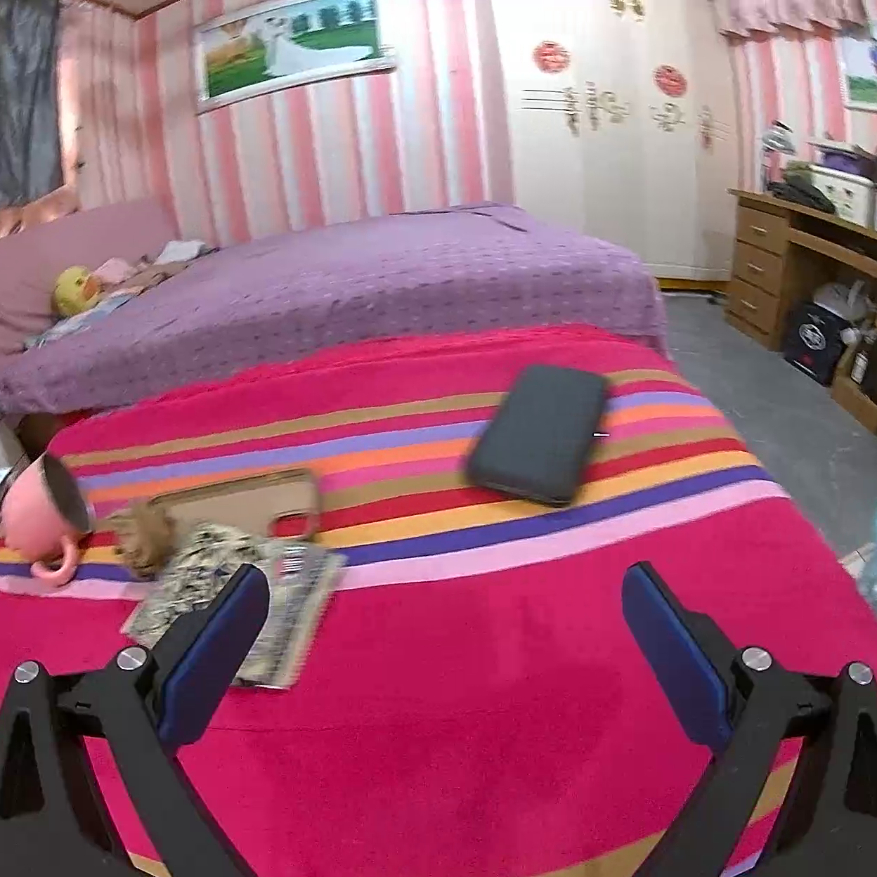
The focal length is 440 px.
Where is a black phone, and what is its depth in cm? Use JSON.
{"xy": [538, 433], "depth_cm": 30.4}
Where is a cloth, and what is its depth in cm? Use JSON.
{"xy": [443, 703], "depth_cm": 17.1}
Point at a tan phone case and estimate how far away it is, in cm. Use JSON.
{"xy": [239, 503], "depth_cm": 29.2}
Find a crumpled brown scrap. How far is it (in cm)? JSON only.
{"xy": [145, 538], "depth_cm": 21.8}
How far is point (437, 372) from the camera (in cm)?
39.5
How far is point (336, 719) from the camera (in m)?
0.166
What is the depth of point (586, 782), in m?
0.132
